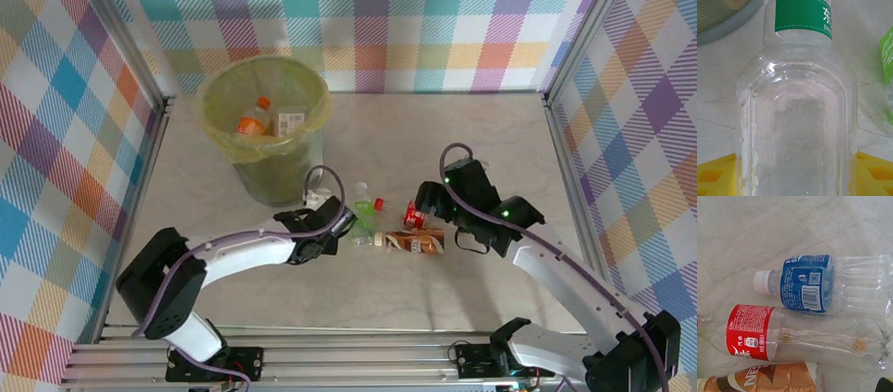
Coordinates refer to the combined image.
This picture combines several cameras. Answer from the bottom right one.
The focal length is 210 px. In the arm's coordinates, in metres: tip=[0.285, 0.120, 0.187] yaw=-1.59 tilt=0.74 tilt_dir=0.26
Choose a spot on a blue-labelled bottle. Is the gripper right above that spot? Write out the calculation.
Blue-labelled bottle: pixel (834, 284)
Going straight down, the gripper lands at: (800, 374)
Error right in the image ~ 0.037 m
Error up in the image ~ 0.085 m
Image right, in the arm's axes = (cos(yaw), sin(yaw)) = (cos(-1.59), sin(-1.59)) = (-0.019, -1.000)
Image up, in the arm's axes = (-sin(yaw), cos(yaw)) = (1.000, -0.019)
Move = error right * image right + error up * image up = 0.037 * (-0.019, -1.000) + 0.085 * (1.000, -0.019) = (0.084, -0.039) m
Target = tip + move = (0.285, 0.120) + (0.084, -0.039) = (0.369, 0.081) m
Length of the move = sqrt(0.084**2 + (-0.039)**2) = 0.093 m
Lined up (within 0.02 m)? 0.093 >= 0.02, so no
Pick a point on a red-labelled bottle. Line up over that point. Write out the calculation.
Red-labelled bottle: pixel (801, 338)
Going straight down, the gripper lands at: (800, 374)
Error right in the image ~ -0.001 m
Error up in the image ~ 0.037 m
Image right, in the arm's axes = (cos(yaw), sin(yaw)) = (cos(-1.59), sin(-1.59)) = (-0.019, -1.000)
Image up, in the arm's axes = (-sin(yaw), cos(yaw)) = (1.000, -0.019)
Move = error right * image right + error up * image up = -0.001 * (-0.019, -1.000) + 0.037 * (1.000, -0.019) = (0.037, 0.000) m
Target = tip + move = (0.285, 0.120) + (0.037, 0.000) = (0.322, 0.120) m
Length of the move = sqrt(0.037**2 + 0.000**2) = 0.037 m
Lined up to begin with (within 0.02 m)? 0.037 >= 0.02, so no
